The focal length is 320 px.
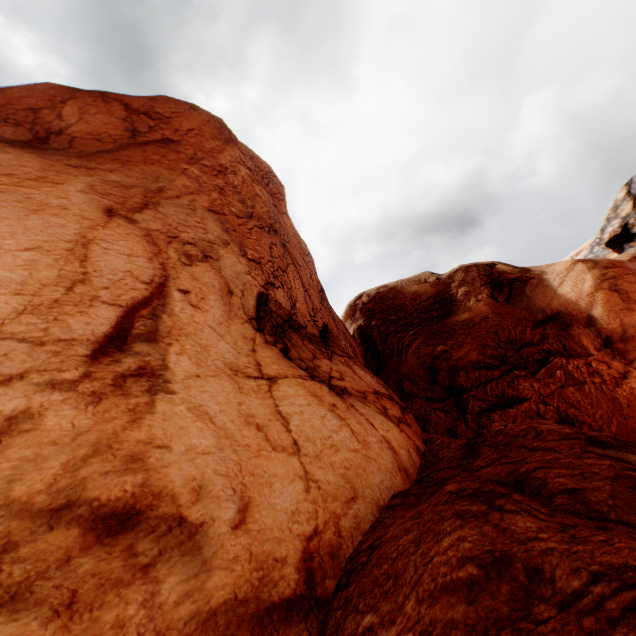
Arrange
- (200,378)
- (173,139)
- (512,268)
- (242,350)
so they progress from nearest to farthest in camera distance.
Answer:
(200,378) → (242,350) → (173,139) → (512,268)

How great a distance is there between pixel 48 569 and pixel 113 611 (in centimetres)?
78

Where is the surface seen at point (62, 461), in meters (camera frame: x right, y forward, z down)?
(-2.86, 3.56, 1.61)

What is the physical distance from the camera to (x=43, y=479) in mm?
3418

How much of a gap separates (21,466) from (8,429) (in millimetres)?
450

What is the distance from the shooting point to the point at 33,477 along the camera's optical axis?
3.38 meters

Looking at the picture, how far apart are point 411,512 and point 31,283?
20.4ft

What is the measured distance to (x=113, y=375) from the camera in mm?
4434

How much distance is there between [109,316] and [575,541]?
244 inches

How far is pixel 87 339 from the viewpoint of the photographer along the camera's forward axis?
4633 mm

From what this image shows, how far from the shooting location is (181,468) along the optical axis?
389 centimetres

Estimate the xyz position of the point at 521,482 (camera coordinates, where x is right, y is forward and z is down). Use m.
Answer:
(2.41, 3.77, 1.95)

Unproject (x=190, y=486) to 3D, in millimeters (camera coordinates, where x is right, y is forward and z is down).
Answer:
(-1547, 3852, 2040)

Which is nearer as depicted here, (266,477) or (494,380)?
(266,477)

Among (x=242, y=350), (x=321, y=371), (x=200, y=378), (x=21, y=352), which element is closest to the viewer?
(x=21, y=352)

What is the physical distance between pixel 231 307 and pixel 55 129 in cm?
701

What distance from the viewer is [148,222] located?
22.4 ft

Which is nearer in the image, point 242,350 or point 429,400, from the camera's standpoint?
point 242,350

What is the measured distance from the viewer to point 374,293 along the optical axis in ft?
68.6

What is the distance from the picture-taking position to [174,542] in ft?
11.5

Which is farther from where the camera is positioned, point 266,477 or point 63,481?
point 266,477

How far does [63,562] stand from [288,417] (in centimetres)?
316

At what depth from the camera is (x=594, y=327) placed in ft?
45.8
